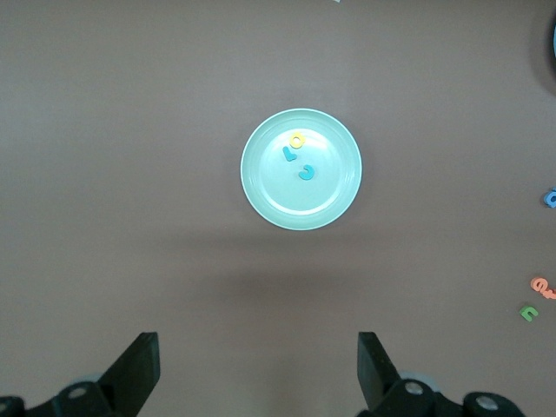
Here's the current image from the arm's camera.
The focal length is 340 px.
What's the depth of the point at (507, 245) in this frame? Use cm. 59.0cm.
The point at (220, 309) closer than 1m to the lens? Yes
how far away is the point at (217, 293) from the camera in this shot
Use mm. About 604mm from the camera.
